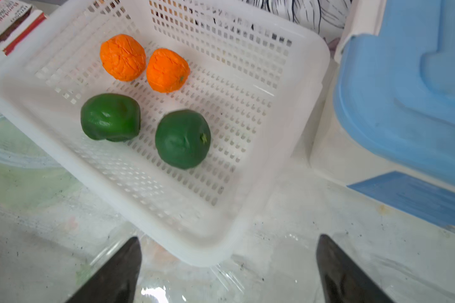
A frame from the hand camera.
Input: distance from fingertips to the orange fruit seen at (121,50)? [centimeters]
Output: Around 32.3 centimetres to the orange fruit seen at (121,50).
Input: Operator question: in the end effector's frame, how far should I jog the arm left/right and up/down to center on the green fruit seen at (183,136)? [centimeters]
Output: Aligning the claw with the green fruit seen at (183,136) in the end effector's frame takes 5.4 centimetres to the left and 3.9 centimetres down.
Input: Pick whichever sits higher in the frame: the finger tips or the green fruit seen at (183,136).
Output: In the frame, the green fruit seen at (183,136) appears higher than the finger tips.
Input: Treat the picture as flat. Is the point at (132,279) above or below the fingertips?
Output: The point at (132,279) appears below the fingertips in the picture.
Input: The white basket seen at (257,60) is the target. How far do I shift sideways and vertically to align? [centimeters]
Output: Shift 4.2 centimetres to the right and 2.2 centimetres up.
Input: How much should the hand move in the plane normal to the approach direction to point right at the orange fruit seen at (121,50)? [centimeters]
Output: In the gripper's own frame, pointing the fingers straight at the orange fruit seen at (121,50) calls for a shift of 16.5 centimetres to the left and 3.4 centimetres up.
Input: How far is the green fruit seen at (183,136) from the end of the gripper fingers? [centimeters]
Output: That's about 16.9 centimetres.
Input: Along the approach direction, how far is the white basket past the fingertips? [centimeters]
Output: It's 26.7 centimetres.
